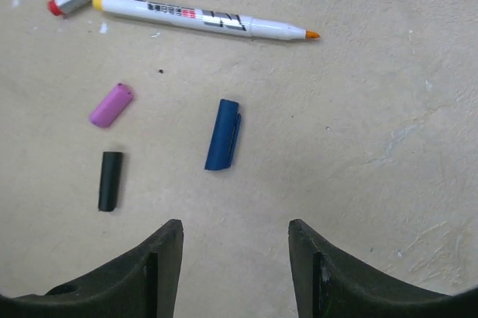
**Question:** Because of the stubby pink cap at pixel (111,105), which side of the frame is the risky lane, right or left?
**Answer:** left

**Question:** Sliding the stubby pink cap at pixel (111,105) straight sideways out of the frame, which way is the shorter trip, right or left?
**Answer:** left

